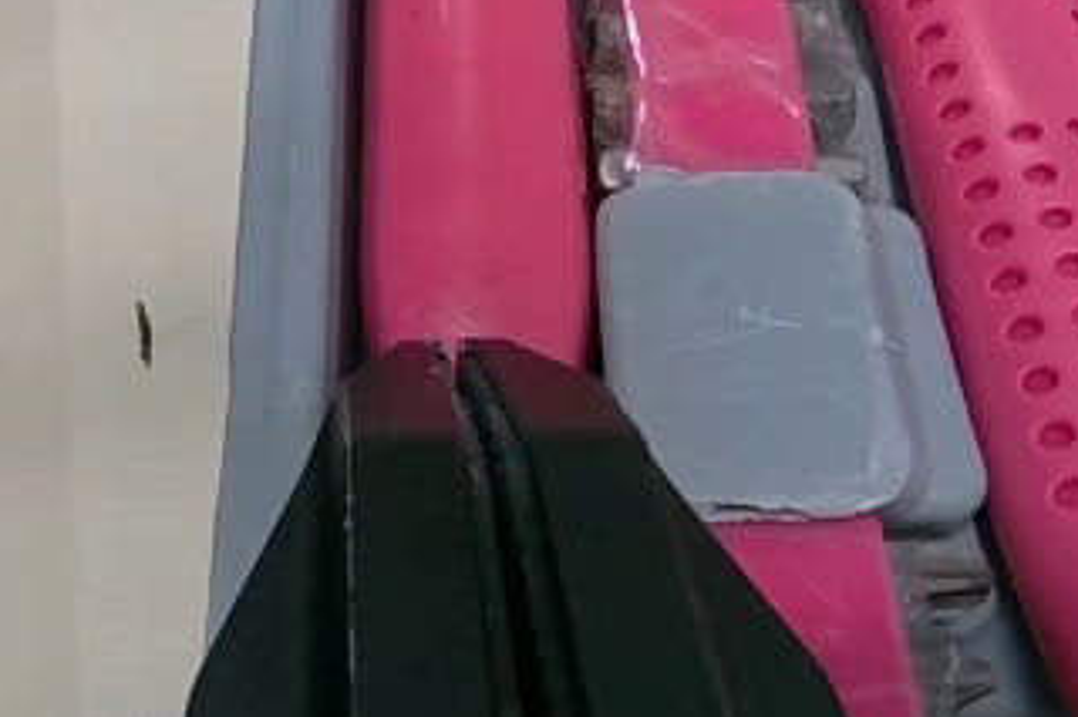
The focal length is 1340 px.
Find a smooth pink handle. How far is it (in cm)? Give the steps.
Location: (473, 203)
Edge pixels: (365, 84), (577, 84)
Size in the image = 577 - 365 = 212 px
True size: about 2.0 cm
Distance = focal length * true size / size in the image = 1340 * 2.0 / 212 = 12.6 cm
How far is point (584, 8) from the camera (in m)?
0.133
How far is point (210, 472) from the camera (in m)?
0.128
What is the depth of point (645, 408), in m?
0.109
